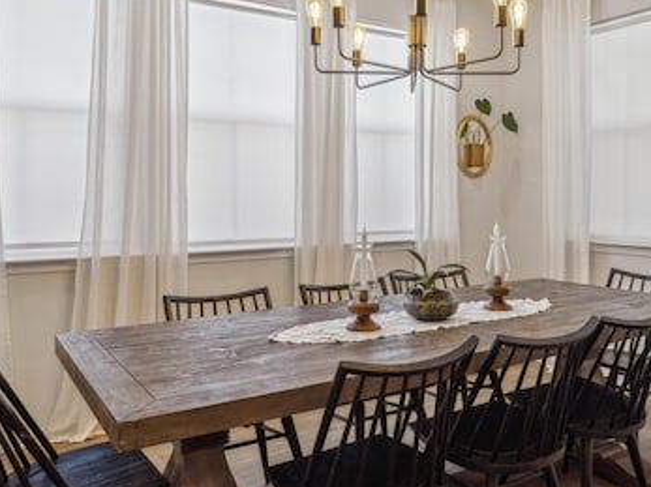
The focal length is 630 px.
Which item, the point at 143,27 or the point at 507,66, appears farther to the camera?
the point at 507,66

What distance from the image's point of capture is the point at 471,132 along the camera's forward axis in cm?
466

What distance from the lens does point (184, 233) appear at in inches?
141

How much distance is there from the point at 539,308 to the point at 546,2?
2.68 metres

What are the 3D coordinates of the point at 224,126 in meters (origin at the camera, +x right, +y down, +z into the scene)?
(-0.60, -0.72, 3.84)

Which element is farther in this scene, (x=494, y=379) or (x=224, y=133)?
(x=224, y=133)

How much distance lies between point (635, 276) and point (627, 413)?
1.18 meters

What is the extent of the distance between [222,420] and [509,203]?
371cm

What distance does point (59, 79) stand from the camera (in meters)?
3.43

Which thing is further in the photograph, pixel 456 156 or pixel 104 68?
pixel 456 156

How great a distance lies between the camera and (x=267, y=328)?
2484 millimetres

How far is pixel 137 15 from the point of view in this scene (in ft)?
11.2

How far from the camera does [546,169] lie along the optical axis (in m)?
4.40

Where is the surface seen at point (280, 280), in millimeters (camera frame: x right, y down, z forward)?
(-267, 221, 3985)

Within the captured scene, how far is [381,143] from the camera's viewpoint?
14.4 ft

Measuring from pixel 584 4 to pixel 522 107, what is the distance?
2.95 feet

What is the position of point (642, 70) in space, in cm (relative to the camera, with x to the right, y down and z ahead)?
(208, -114, 388)

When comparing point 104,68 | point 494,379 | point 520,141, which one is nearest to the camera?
point 494,379

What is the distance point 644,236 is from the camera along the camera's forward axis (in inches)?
155

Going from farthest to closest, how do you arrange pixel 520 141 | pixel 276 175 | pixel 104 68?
pixel 520 141 > pixel 276 175 > pixel 104 68

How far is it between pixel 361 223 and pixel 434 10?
1636 millimetres

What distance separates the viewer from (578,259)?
166 inches

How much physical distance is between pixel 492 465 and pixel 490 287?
3.02ft
